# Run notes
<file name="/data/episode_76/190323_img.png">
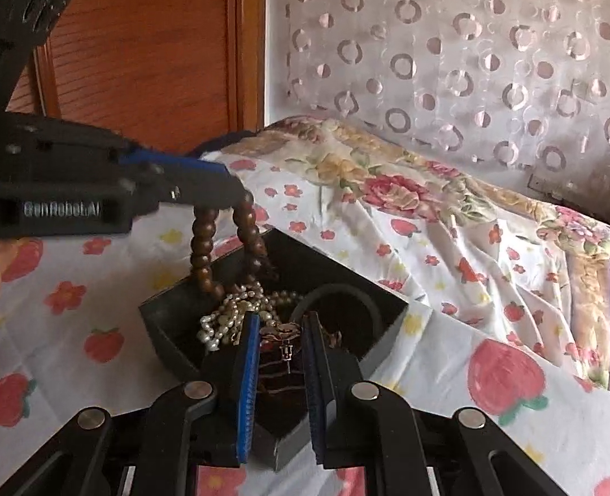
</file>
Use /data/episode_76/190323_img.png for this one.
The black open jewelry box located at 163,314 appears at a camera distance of 22.4cm.
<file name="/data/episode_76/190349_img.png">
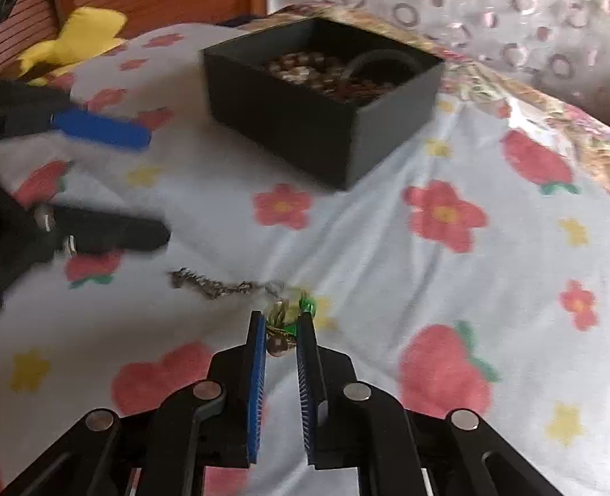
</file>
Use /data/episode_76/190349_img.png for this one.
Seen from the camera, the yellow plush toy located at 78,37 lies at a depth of 47.7cm.
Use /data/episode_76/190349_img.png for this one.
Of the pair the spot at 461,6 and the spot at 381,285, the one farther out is the spot at 461,6.
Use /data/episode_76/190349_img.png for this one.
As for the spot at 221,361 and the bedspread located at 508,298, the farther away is the bedspread located at 508,298.
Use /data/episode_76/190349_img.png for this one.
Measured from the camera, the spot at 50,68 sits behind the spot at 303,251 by 33.0cm.
